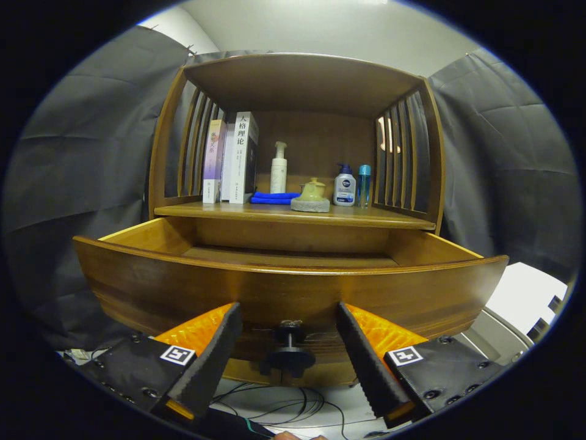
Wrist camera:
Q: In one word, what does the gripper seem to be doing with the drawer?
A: Manipulating
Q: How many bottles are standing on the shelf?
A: Three bottles
Q: distance the folded blue cloth @ (274, 196) and the blue bottle @ (364, 183)
Round it.
A: 26 centimetres
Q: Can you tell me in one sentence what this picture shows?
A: A two-jawed gripper is in front of a wooden cabinet with an open drawer and a shelf holding books, bottles and a few other items.
